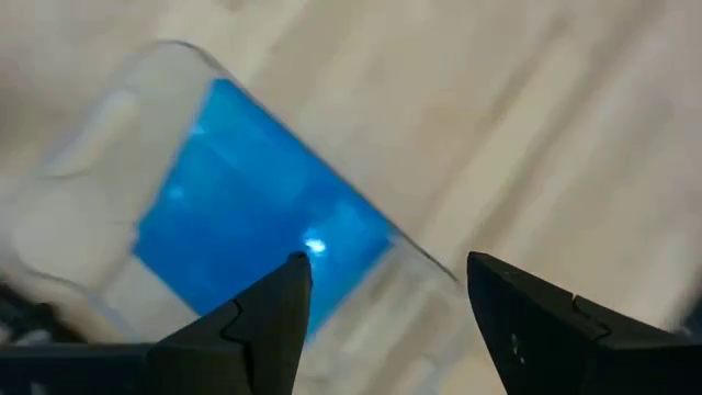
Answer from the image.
**How far ahead of your fingertips is the blue jewel case at (258, 225), counting only the way the gripper faces? Reply in plain English.**
Along where the gripper points, the separation between its tips and the blue jewel case at (258, 225) is 19.4cm.

**Please say if the blue jewel case at (258, 225) is on the left or right of the tool. Reply in plain English.**
Measured against the claw, the blue jewel case at (258, 225) lies left.

